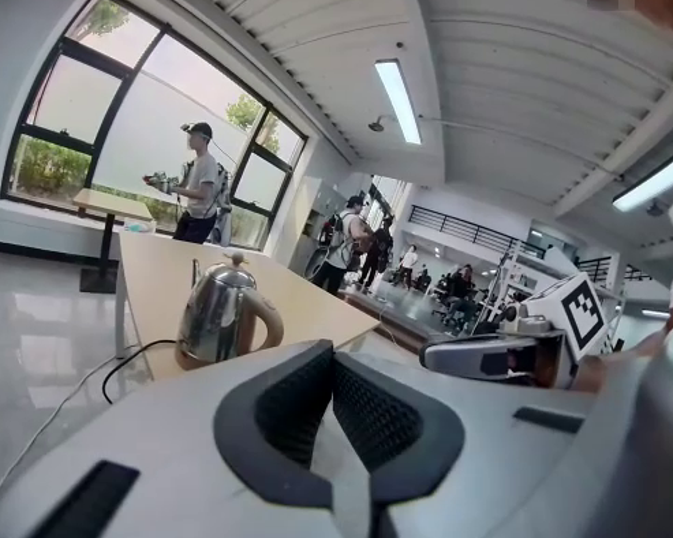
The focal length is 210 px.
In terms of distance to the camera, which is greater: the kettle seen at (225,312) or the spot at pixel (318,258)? the spot at pixel (318,258)
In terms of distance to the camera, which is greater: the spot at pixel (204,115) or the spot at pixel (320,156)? the spot at pixel (320,156)
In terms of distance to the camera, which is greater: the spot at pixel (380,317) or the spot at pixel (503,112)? the spot at pixel (380,317)
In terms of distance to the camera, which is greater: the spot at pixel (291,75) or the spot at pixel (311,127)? the spot at pixel (311,127)
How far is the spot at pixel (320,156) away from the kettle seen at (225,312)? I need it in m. 3.57 meters
